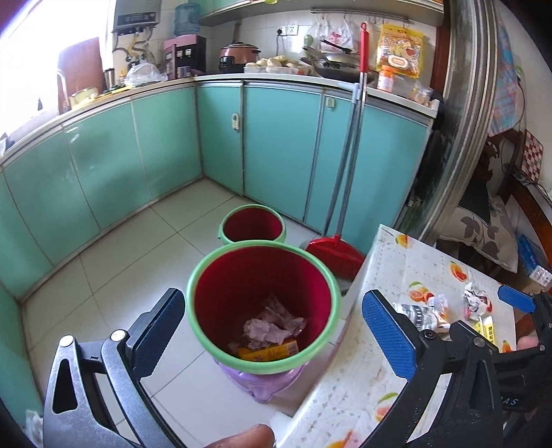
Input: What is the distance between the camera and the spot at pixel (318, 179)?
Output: 921 millimeters.
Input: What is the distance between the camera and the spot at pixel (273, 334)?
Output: 417 millimeters.
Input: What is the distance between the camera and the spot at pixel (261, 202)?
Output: 1244 millimeters.
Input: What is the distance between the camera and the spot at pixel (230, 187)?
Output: 1355 millimeters.
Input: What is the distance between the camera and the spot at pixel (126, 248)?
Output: 961 millimeters.
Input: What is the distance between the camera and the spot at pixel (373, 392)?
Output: 218 millimeters.
